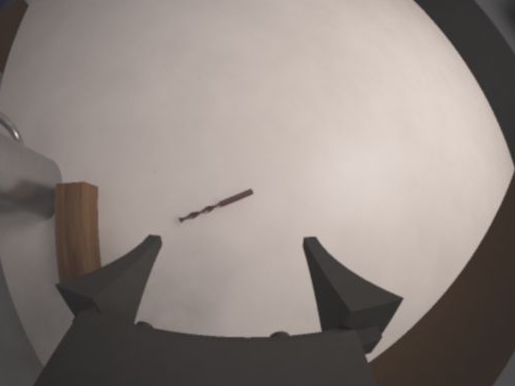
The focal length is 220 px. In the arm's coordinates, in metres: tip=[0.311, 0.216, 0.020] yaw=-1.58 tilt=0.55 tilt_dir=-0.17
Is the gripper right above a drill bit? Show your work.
Drill bit: at (219, 204)
Where the gripper would land: (229, 237)
Error right in the picture ≈ -0.008 m
Error up in the picture ≈ 0.025 m
Picture right, in the arm's axes = (cos(yaw), sin(yaw)) = (cos(-1.58), sin(-1.58)) = (-0.009, -1.000)
Picture up, in the arm's axes = (-sin(yaw), cos(yaw)) = (1.000, -0.009)
Move = error right × picture right + error up × picture up = -0.008 × (-0.009, -1.000) + 0.025 × (1.000, -0.009) = (0.025, 0.008) m
Goal = tip + move = (0.311, 0.216) + (0.025, 0.008) = (0.336, 0.224) m
Distance to move = √(0.025² + 0.008²) = 0.026 m
Lined up (within 0.02 m)? 0.026 ≥ 0.02, so no
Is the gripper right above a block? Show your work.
Block: at (76, 229)
Where the gripper would land: (229, 237)
Error right in the picture ≈ -0.119 m
Error up in the picture ≈ -0.004 m
Picture right, in the arm's axes = (cos(yaw), sin(yaw)) = (cos(-1.58), sin(-1.58)) = (-0.009, -1.000)
Picture up, in the arm's axes = (-sin(yaw), cos(yaw)) = (1.000, -0.009)
Move = error right × picture right + error up × picture up = -0.119 × (-0.009, -1.000) + (-0.004) × (1.000, -0.009) = (-0.003, 0.119) m
Goal = tip + move = (0.311, 0.216) + (-0.003, 0.119) = (0.308, 0.335) m
Distance to move = √((-0.003)² + 0.119²) = 0.119 m
Lined up (within 0.02 m)? 0.119 ≥ 0.02, so no
